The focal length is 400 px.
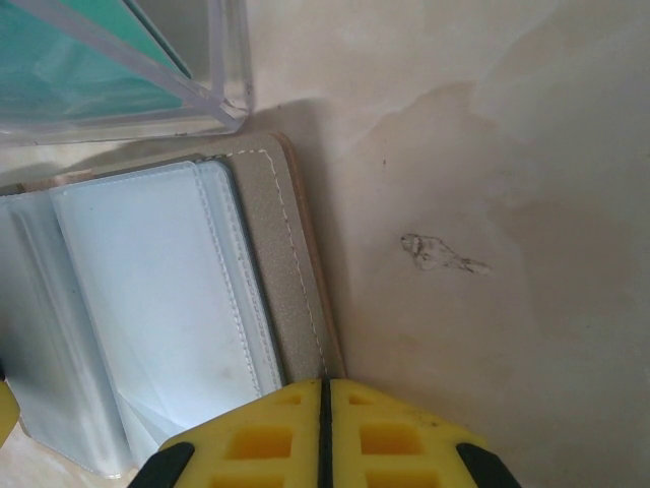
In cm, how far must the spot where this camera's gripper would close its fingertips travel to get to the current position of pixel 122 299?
6.1

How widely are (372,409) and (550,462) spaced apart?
0.04m

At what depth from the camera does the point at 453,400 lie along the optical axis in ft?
0.27

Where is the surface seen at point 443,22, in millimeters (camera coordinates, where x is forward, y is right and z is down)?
(65, 19, -37)

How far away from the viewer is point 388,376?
8.8cm

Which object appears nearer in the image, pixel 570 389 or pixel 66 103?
pixel 570 389

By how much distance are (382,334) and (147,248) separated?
2.35 inches

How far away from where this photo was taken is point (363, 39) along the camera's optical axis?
0.07 meters

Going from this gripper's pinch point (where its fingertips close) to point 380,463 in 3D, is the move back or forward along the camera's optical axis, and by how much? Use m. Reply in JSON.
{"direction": "back", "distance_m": 0.035}

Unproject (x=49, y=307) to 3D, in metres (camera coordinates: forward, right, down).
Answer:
(0.120, -0.084, 0.018)

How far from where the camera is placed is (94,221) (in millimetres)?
103

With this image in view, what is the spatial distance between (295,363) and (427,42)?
70 millimetres

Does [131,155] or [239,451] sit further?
[131,155]

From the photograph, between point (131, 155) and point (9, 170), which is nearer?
point (131, 155)

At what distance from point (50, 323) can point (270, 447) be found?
90mm

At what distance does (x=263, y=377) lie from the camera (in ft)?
0.31

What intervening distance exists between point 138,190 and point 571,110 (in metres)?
0.09

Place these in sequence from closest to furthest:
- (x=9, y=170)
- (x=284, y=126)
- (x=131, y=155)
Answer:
(x=284, y=126)
(x=131, y=155)
(x=9, y=170)

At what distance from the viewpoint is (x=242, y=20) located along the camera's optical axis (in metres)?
0.08

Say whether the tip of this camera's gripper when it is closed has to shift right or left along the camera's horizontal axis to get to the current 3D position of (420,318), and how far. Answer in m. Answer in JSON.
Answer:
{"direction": "right", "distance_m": 0.019}

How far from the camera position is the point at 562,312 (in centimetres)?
6.9

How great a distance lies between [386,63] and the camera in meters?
0.07

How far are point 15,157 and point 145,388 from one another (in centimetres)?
8.4

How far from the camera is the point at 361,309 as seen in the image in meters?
0.09

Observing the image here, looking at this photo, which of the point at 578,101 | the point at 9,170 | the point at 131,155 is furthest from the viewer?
the point at 9,170

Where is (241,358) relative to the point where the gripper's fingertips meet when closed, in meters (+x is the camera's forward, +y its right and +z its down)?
(0.001, -0.021, -0.009)

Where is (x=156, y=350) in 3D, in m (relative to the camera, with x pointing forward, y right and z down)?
(0.107, -0.045, 0.027)
